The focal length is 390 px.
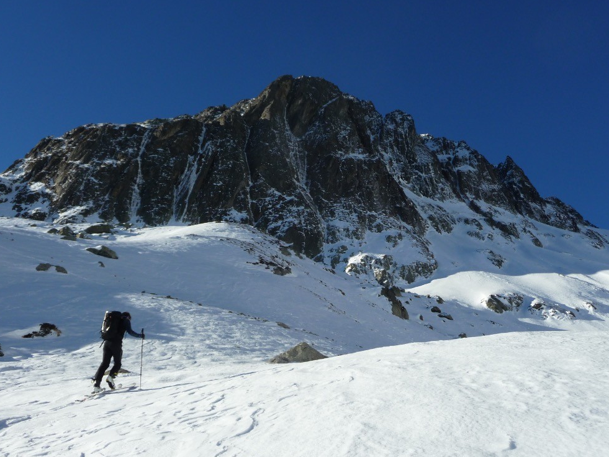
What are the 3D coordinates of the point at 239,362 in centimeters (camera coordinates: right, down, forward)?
(-200, 412, 1189)

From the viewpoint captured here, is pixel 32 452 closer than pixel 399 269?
Yes

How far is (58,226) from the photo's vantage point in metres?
39.1

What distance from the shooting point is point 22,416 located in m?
6.78

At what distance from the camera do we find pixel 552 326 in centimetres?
4759

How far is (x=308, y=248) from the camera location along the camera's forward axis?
2831 inches

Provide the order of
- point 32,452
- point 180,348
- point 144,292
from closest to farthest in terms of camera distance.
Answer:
point 32,452
point 180,348
point 144,292

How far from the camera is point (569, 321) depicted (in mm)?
49272

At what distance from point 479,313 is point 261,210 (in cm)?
4577

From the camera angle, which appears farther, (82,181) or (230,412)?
(82,181)

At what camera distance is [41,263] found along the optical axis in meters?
19.7

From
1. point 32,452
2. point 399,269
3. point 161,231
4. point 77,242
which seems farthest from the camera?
point 399,269

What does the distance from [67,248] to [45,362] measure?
14.9 meters

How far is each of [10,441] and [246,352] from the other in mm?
8237

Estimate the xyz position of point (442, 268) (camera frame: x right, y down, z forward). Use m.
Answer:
(25.87, 7.51, 72.27)

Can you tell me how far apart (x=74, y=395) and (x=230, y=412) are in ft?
15.3

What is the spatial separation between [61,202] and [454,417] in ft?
274

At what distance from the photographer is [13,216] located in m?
71.4

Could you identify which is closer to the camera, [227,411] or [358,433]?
[358,433]

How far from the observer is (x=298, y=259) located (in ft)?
132

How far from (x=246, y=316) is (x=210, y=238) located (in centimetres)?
1762

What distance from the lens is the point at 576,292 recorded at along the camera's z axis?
5801 cm

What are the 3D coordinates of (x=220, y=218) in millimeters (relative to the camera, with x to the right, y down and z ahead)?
(-16338, -1951, 75501)
